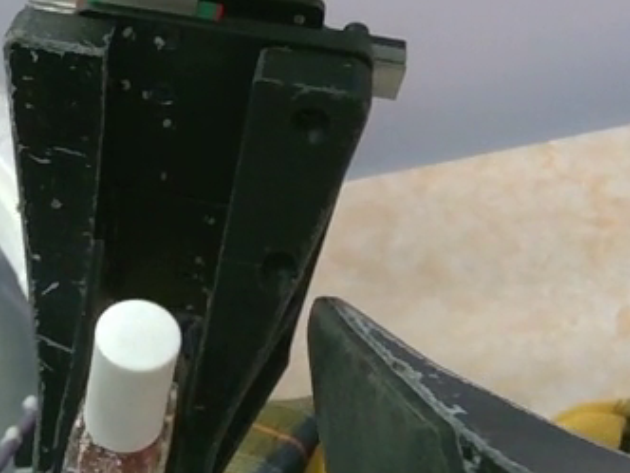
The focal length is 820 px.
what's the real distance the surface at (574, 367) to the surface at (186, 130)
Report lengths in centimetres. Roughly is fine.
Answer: 41 cm
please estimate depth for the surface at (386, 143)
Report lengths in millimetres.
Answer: 788 mm
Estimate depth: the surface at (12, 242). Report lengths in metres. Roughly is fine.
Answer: 0.44 m
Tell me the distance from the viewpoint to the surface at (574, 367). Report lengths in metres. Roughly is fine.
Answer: 0.53 m
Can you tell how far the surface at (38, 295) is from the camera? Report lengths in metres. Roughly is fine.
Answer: 0.17 m
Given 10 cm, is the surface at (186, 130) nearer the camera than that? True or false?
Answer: false
